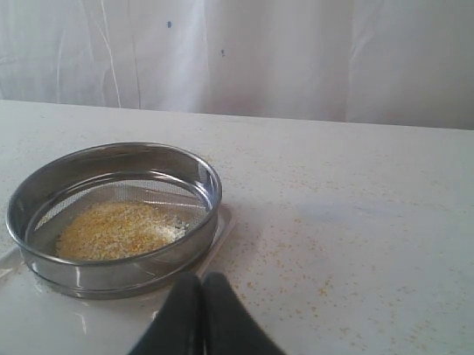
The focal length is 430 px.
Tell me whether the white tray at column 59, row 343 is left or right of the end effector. left
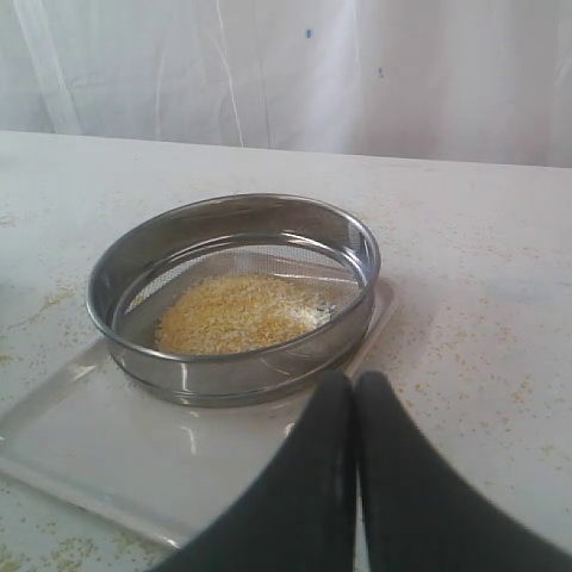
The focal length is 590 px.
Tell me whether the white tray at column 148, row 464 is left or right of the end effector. left
